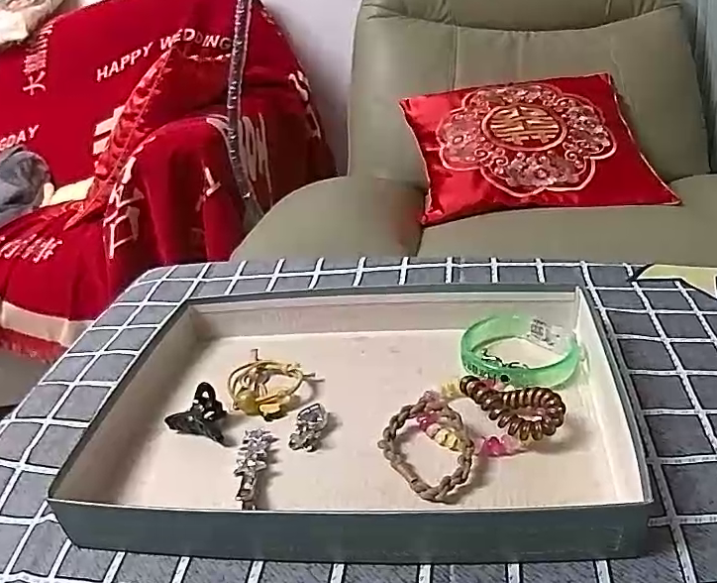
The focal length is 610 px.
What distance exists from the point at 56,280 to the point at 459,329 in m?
0.917

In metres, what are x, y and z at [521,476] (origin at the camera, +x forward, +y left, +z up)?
(0.285, -0.080, -0.091)

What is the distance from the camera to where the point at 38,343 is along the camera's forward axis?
1093 millimetres

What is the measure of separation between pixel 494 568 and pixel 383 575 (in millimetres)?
49

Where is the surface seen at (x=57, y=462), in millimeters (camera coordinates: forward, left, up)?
(357, 203, -98)

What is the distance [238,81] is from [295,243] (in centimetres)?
32.2

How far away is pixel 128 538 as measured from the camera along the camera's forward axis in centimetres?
27.0

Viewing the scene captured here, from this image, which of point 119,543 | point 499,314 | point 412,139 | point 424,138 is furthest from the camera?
point 412,139

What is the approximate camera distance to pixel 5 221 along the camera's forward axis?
4.386ft

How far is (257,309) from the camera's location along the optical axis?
1.470 ft

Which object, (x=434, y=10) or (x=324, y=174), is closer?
(x=434, y=10)

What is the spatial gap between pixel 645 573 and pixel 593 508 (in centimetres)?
4.5

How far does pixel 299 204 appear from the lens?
0.932 meters

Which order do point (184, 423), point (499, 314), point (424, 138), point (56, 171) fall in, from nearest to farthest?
point (184, 423)
point (499, 314)
point (424, 138)
point (56, 171)

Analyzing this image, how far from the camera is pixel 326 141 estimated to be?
1741mm

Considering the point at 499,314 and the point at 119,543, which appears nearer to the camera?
the point at 119,543

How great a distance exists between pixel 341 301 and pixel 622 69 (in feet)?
3.457

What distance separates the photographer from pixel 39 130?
1554 mm

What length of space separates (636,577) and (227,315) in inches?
13.22

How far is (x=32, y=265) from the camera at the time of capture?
1.091m

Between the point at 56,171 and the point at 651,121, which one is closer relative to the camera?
the point at 651,121

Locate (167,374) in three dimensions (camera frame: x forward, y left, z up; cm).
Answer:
(41.3, 13.5, -5.2)

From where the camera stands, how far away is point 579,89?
1087mm
